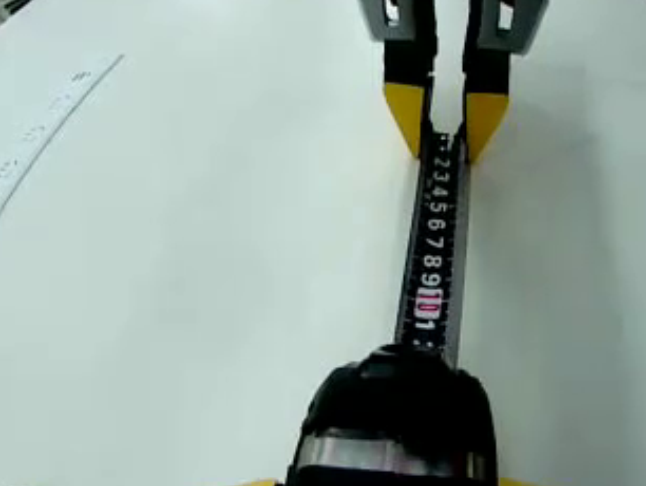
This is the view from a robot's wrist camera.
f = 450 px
less depth (the spot at (41, 301) vs the spot at (343, 440)) = spot at (343, 440)
camera range to the spot at (332, 151) (centimeters) = 25
Distance (the spot at (332, 151), the spot at (602, 415)) (centimeters) = 20
sensor-to-spot at (628, 180) distance (centimeters) = 21
the spot at (319, 170) depth estimate (centimeters) = 24
Distance (the spot at (41, 301), the spot at (625, 39)) (centimeters) = 52
depth of the spot at (625, 39) (centimeters) = 32
the spot at (602, 415) camera distance (centimeters) = 14
